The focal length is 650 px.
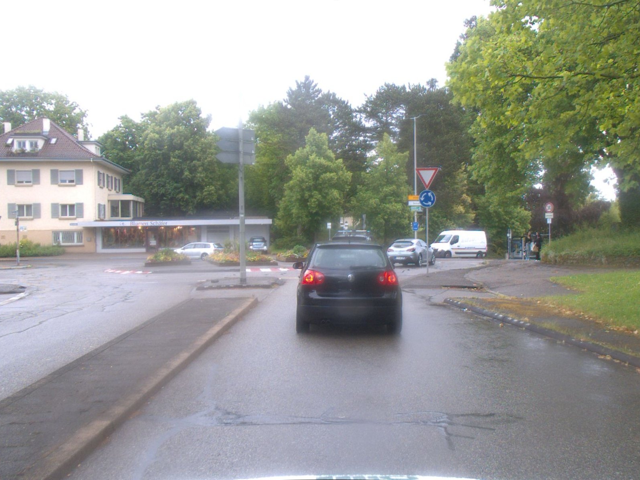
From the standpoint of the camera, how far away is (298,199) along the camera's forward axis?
2257 inches

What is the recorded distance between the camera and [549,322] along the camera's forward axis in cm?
1067

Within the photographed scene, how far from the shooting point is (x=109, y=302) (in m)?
16.8

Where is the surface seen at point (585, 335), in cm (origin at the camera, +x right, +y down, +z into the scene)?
(393, 134, 948)

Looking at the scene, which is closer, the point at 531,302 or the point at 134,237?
the point at 531,302

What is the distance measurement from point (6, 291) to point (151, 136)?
190 ft

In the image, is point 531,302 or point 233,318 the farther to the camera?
point 531,302

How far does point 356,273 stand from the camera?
979 cm

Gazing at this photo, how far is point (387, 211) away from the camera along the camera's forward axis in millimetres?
59836

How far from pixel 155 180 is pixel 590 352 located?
7451 cm

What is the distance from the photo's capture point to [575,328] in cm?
1013

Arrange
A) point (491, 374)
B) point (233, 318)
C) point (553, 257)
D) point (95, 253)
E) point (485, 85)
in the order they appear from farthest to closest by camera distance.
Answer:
point (95, 253), point (553, 257), point (485, 85), point (233, 318), point (491, 374)

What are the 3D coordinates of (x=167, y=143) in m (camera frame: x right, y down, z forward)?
(-18.36, -11.04, 77.86)

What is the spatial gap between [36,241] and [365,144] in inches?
1408

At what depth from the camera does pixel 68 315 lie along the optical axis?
541 inches

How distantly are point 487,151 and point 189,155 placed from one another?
179 feet

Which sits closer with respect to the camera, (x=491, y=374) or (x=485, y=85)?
(x=491, y=374)

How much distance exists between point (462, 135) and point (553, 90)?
203ft

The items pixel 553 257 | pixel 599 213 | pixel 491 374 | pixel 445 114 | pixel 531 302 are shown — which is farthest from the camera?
pixel 599 213

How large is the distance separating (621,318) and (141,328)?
7.92 metres

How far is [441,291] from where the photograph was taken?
59.8ft

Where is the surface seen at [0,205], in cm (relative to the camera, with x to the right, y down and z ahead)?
(-3129, -322, 6392)

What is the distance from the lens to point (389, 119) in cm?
7520
